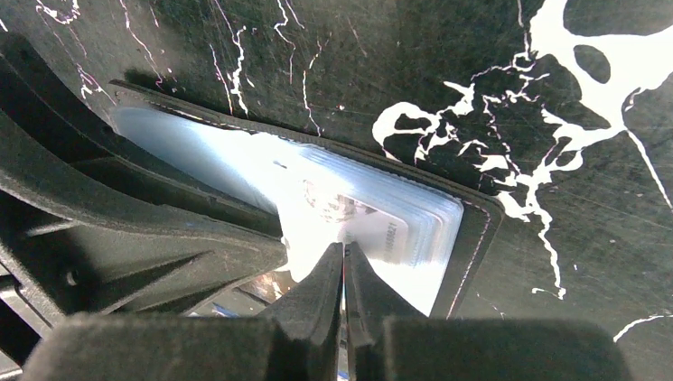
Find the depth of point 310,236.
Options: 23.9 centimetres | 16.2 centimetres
16.2 centimetres
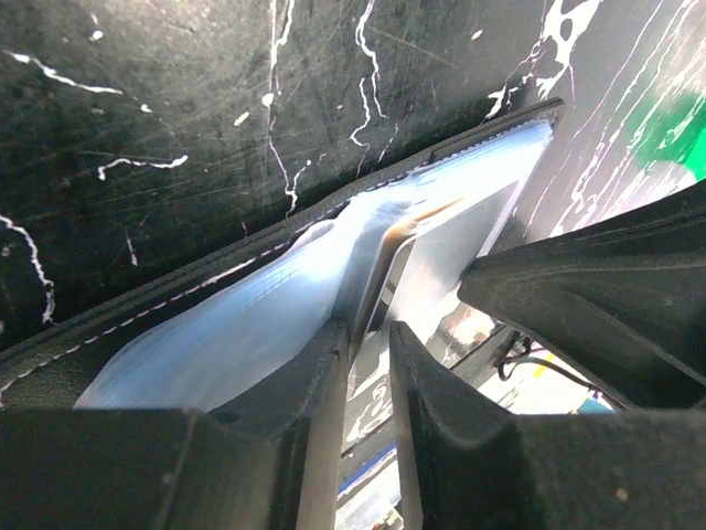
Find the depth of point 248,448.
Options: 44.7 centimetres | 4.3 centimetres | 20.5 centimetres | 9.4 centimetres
4.3 centimetres
